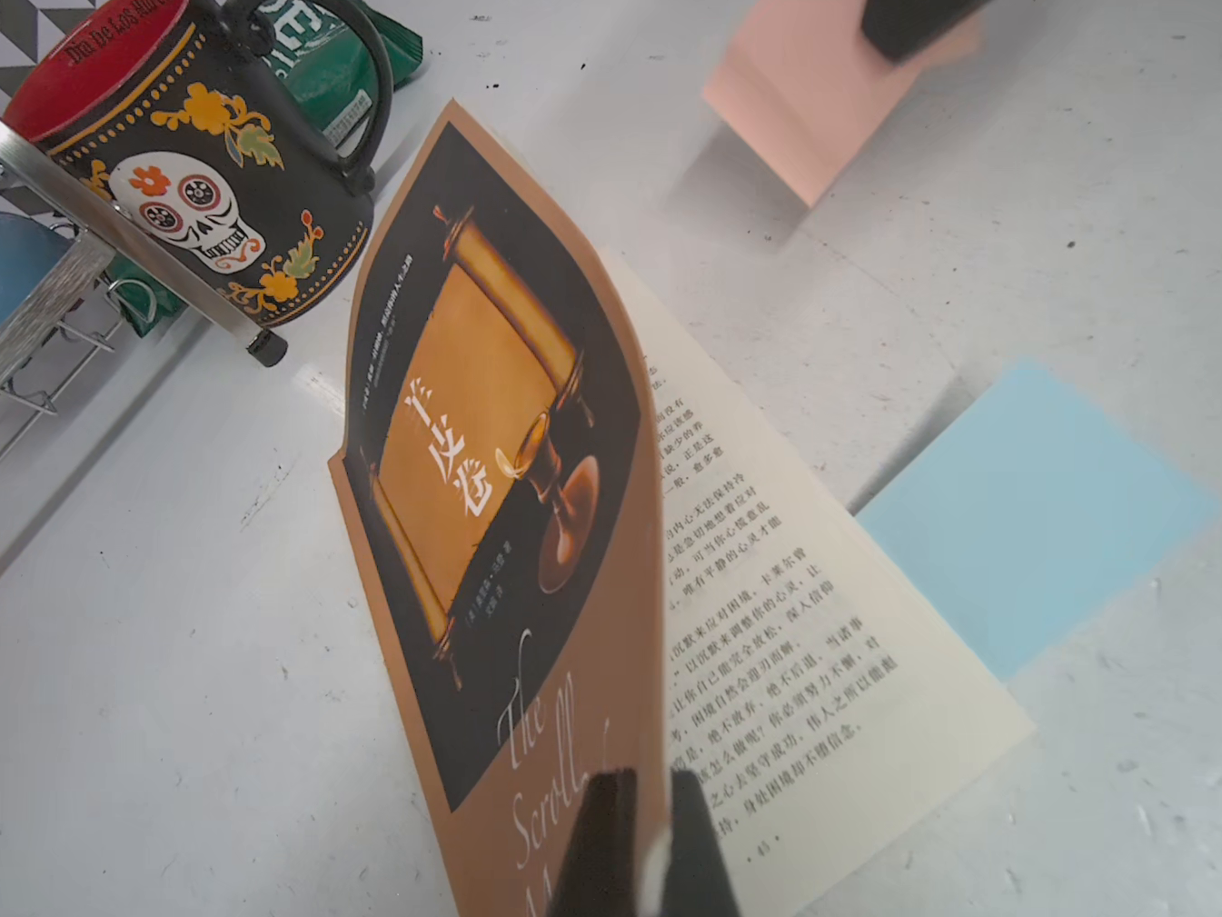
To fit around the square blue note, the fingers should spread 6.8 cm.
